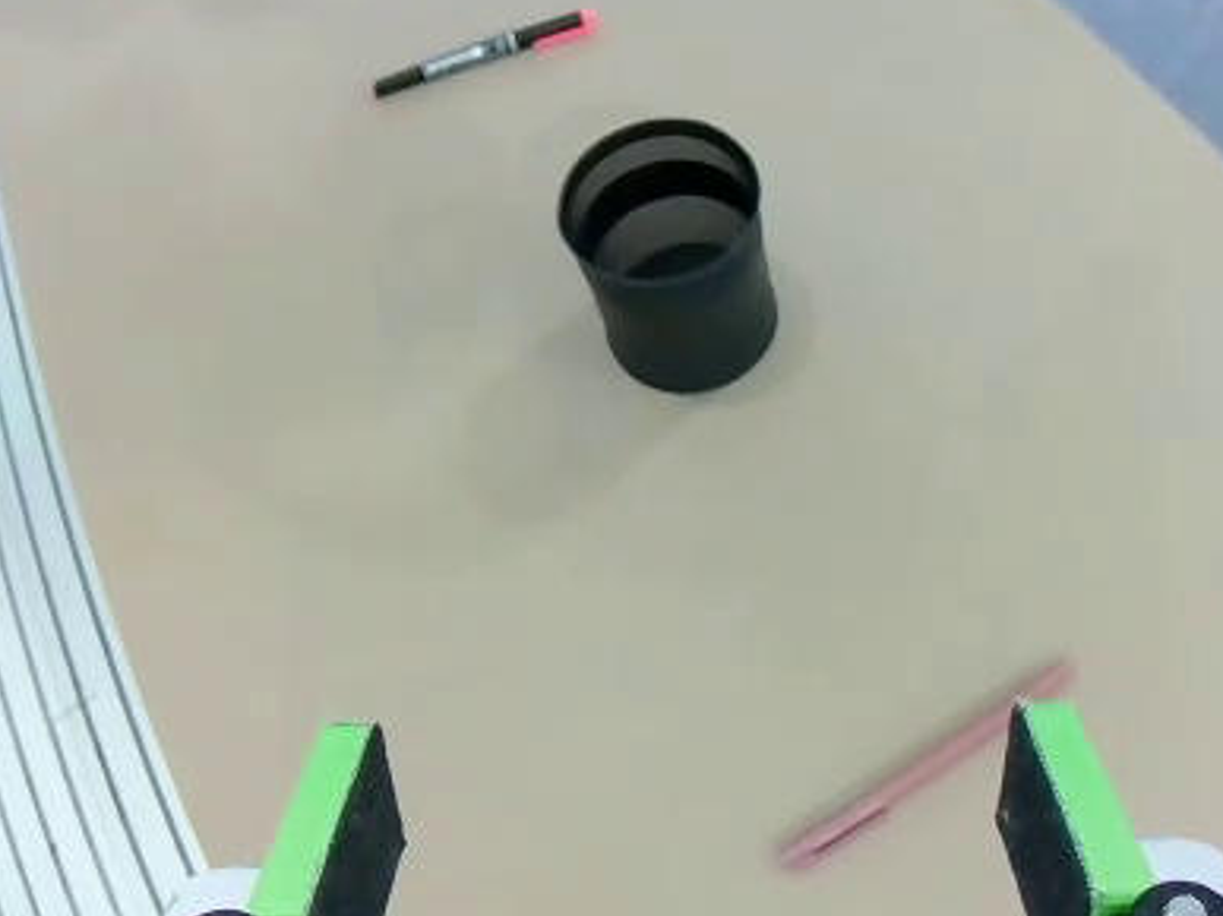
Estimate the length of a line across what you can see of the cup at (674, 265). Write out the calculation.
Real span ≈ 12.2 cm
Edge pixels: (639, 123), (706, 389)
Span in pixels = √((706 - 639)² + (389 - 123)²) = 274 px
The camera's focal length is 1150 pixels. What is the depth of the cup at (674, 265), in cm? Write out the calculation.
Distance from the camera = focal length · real span / span in pixels = 1150 · 12.2 / 274 = 51.2 cm
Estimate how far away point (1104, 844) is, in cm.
10.1
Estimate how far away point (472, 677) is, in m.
0.484
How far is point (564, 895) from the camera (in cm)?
43.9
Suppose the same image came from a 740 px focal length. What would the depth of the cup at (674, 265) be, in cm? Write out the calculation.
Distance from the camera = focal length · real span / span in pixels = 740 · 12.2 / 274 = 32.9 cm
